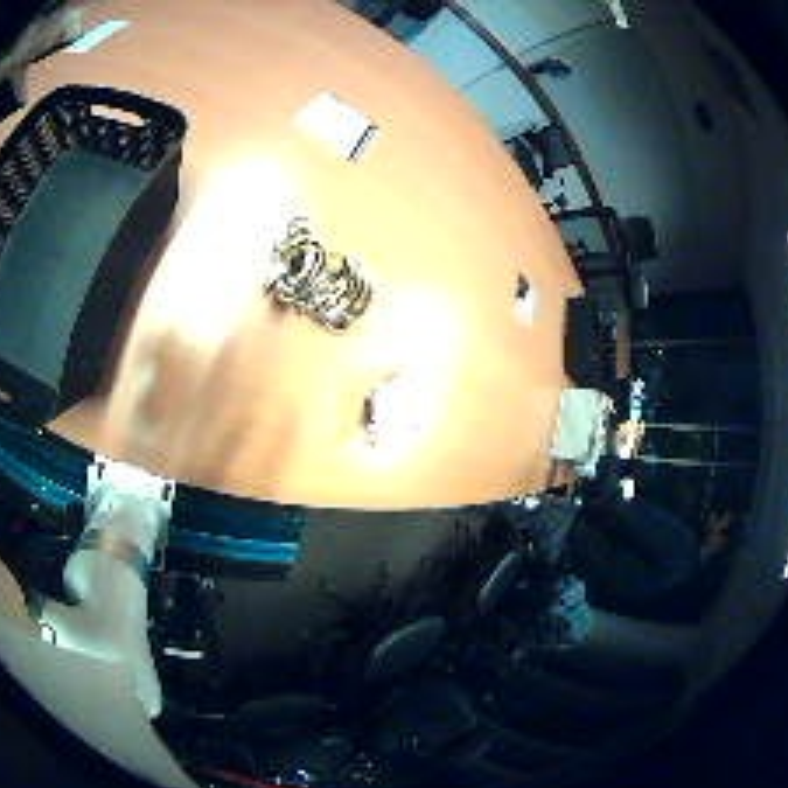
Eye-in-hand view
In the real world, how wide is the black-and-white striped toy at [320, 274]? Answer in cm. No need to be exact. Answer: 16 cm
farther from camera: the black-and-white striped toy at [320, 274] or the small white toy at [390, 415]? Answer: the small white toy
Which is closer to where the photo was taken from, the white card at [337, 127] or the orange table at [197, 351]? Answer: the orange table
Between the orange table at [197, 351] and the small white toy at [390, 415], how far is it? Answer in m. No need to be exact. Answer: 0.31 m
